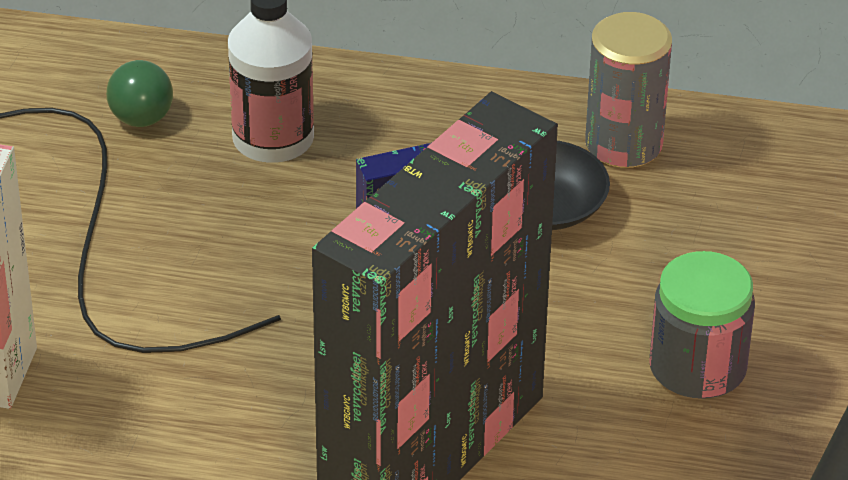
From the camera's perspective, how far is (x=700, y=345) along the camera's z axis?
7.294 ft

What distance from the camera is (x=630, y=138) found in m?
2.437

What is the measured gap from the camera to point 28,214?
7.925 ft

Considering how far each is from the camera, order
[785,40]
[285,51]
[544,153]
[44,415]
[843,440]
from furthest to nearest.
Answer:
[785,40], [285,51], [44,415], [544,153], [843,440]

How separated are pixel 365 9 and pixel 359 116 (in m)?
1.140

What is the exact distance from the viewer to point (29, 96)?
2524 millimetres

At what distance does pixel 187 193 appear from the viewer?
243.6cm

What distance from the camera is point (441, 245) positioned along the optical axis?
200.5cm

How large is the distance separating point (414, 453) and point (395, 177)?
21.6 cm

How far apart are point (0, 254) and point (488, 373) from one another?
1.220 feet

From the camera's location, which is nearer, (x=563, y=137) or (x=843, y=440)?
(x=843, y=440)

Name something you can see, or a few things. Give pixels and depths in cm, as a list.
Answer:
- bottle (271,83): 240.5 cm
- ball (139,93): 245.7 cm

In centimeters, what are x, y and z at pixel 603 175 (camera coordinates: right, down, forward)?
(14.9, -5.3, 241.9)

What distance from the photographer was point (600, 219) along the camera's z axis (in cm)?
241.8

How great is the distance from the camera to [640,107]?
2.415 m

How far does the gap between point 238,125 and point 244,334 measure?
22.0 centimetres

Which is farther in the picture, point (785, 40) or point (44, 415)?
point (785, 40)

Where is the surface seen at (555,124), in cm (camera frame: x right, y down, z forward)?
(9.3, -8.2, 207.4)
